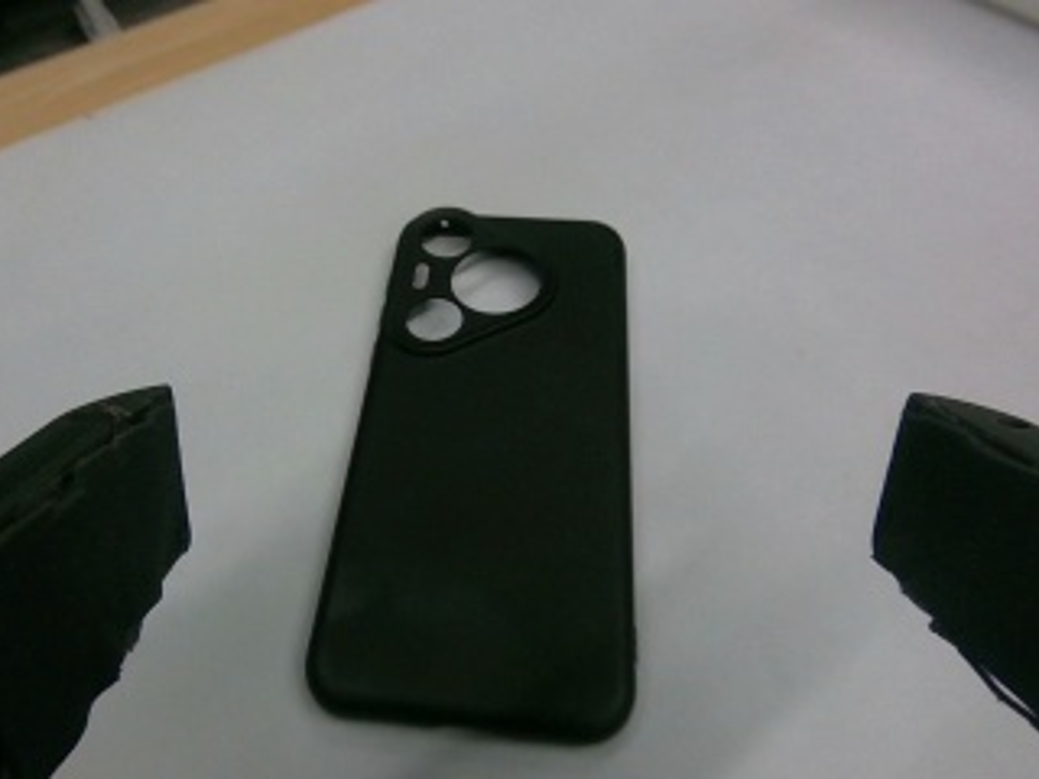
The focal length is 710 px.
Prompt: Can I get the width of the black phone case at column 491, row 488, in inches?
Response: Around 3.0 in.

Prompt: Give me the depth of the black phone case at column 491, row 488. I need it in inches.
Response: Around 7.4 in.

